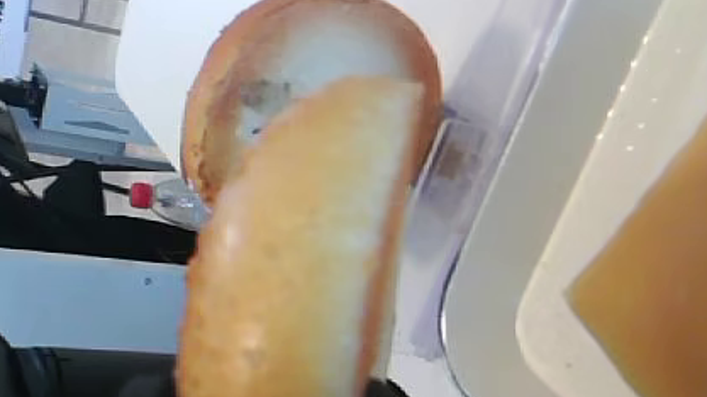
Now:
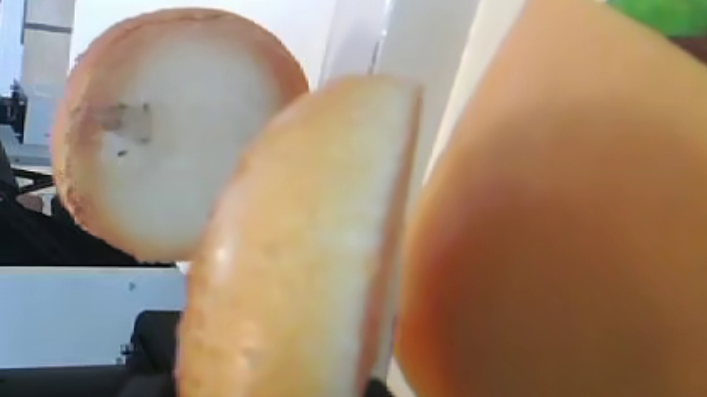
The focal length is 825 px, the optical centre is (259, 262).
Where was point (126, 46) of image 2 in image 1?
[276, 22]
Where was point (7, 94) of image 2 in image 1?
[27, 77]
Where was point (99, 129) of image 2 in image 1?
[239, 104]
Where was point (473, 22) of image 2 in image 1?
[650, 23]
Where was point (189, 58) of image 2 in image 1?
[335, 39]
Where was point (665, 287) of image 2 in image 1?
out of view
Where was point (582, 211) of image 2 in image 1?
out of view
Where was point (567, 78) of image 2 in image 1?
out of view
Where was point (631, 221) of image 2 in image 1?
out of view
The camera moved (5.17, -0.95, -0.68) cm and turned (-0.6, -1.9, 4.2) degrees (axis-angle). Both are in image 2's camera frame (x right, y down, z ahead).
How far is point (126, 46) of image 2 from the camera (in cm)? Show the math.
In image 1: (276, 22)
Lens distortion: small
With the camera's turn undone = (276, 22) rotated by (0.6, 1.9, -4.2) degrees = (285, 11)
Disparity in x = 285 - 126 = 159 px
Pixels from centre = 285 - 259 = 26 px
Depth = (focal length · move right - pixels from centre · move ahead) / disparity = (825 · 5.17 - 26 · (-0.68)) / 159 = (4265.25 - (-17.68)) / 159 = 4282.93 / 159 = 26.9 cm
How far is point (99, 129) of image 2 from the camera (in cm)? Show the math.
In image 1: (239, 104)
Lens distortion: small
With the camera's turn undone = (239, 104) rotated by (0.6, 1.9, -4.2) degrees = (254, 96)
Disparity in x = 254 - 99 = 155 px
Pixels from centre = 254 - 259 = -5 px
Depth = (focal length · move right - pixels from centre · move ahead) / disparity = (825 · 5.17 - (-5) · (-0.68)) / 155 = (4265.25 - 3.4) / 155 = 4261.85 / 155 = 27.5 cm
